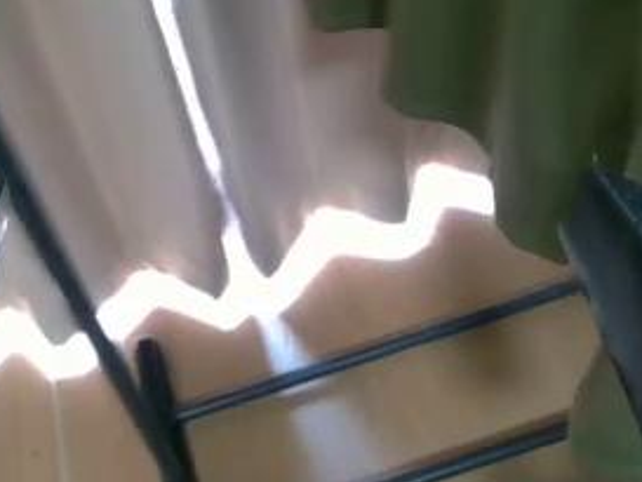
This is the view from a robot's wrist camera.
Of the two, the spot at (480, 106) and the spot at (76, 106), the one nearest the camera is the spot at (480, 106).
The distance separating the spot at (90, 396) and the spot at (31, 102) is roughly 0.417 m.
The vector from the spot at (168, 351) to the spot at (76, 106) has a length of 0.386 m.
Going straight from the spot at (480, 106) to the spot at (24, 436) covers 0.671 m.
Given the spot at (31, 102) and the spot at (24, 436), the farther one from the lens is the spot at (24, 436).
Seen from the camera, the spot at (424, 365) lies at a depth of 0.925 m.
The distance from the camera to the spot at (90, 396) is 0.927 m.
